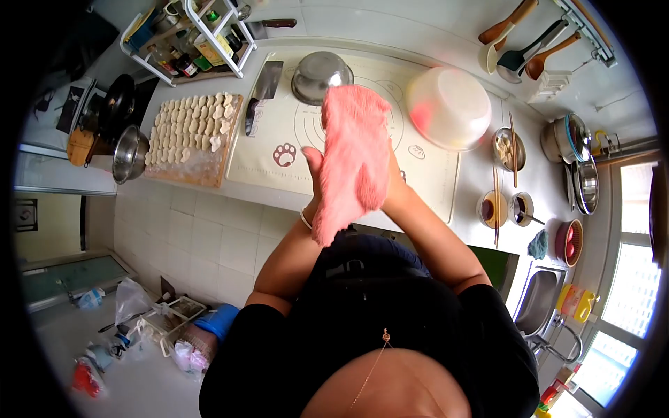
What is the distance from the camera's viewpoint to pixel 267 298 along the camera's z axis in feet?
0.963

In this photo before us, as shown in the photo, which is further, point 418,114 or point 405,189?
point 418,114

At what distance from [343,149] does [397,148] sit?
43.2cm

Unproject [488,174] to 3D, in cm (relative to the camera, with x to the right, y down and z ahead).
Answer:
(48.5, -13.1, 57.2)

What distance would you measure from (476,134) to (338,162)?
541 mm

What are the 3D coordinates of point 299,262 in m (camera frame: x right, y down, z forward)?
(-0.061, 0.070, 0.305)

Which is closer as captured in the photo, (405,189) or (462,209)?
(405,189)

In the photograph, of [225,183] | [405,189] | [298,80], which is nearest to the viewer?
[405,189]

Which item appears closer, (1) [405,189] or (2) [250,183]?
(1) [405,189]

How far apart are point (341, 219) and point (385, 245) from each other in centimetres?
22.2

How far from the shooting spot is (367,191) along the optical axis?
249 millimetres

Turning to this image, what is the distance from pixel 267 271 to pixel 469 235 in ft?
1.855

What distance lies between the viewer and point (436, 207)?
58.6 cm

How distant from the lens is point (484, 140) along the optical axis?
1.833 feet

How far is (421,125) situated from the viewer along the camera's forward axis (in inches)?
22.04

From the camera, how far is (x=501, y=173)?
0.568 meters

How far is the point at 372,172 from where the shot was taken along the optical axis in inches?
9.16

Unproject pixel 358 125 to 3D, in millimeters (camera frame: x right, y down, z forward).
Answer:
(20, -97, 221)

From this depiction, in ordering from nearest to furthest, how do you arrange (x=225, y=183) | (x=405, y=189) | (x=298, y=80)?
1. (x=405, y=189)
2. (x=298, y=80)
3. (x=225, y=183)

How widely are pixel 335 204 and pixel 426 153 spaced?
466 millimetres

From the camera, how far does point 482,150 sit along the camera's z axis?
1.857 feet

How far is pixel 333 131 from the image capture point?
198mm

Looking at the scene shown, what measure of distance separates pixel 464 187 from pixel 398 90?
367 millimetres
